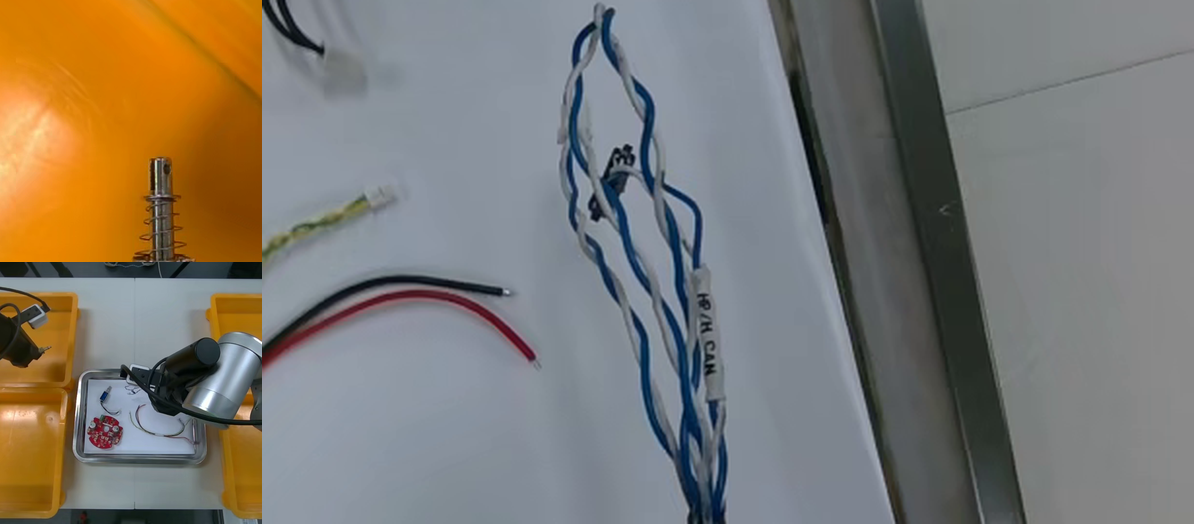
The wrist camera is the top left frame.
Q1. Depth of point column 122, row 91 from the viewer? A rough figure will do. Reply in plain English.
A1. Point column 122, row 91 appears at a camera distance of 18 centimeters.

Q2. How far off is the spring plunger near column 163, row 249 from whoever took this picture? A rough figure will do. Reply in plain English.
A2. In camera coordinates, the spring plunger near column 163, row 249 has a depth of 10 centimeters.

Q3. Quick one: depth of point column 193, row 32? A rough figure will do. Reply in plain English.
A3. The depth of point column 193, row 32 is 18 centimeters.

Q4. Looking at this photo, what's the depth of point column 191, row 163? A rough figure will do. Reply in plain English.
A4. The camera sees point column 191, row 163 at a depth of 18 centimeters.

